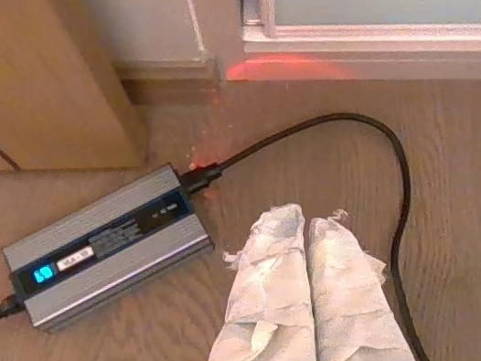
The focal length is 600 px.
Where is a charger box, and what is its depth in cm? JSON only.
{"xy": [109, 248], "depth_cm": 68.7}
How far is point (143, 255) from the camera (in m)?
0.682
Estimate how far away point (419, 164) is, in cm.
73.9
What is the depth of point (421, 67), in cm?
75.2
